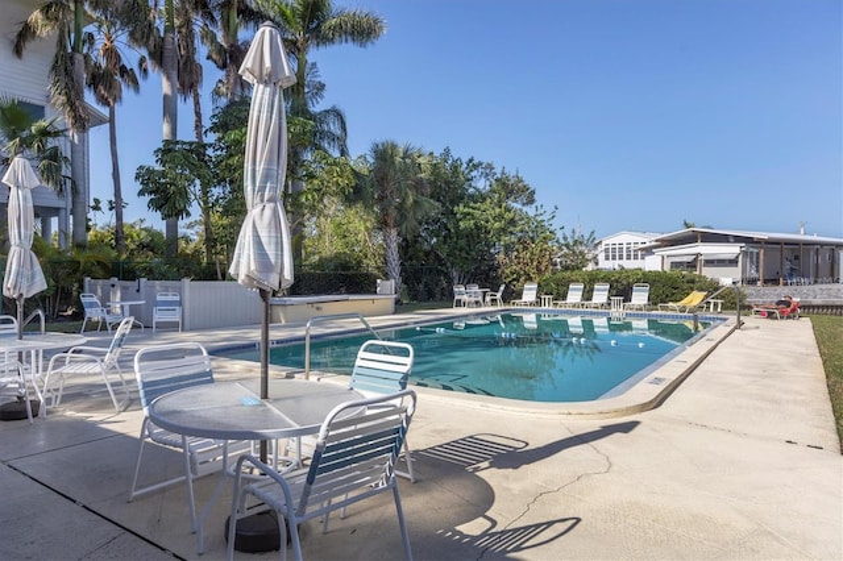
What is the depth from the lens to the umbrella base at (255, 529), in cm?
253.7
